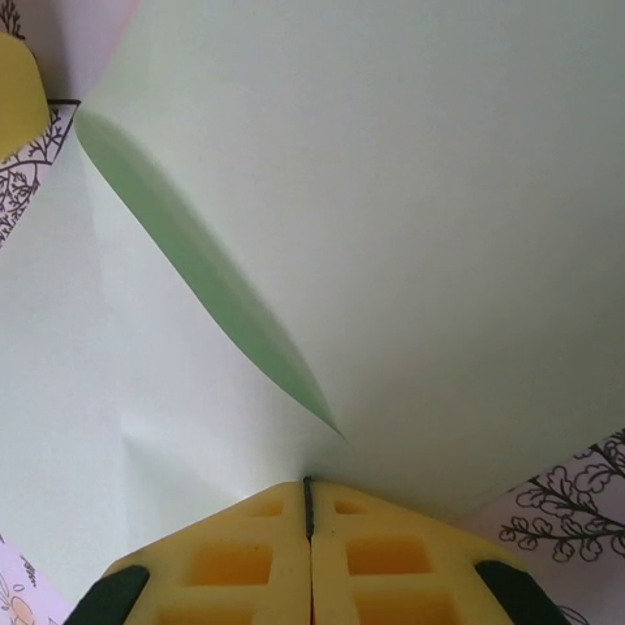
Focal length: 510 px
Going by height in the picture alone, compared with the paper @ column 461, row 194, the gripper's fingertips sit lower.
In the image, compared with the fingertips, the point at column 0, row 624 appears lower.
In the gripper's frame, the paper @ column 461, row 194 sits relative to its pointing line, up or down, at 57 mm up.
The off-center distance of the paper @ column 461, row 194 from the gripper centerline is 20 mm right.
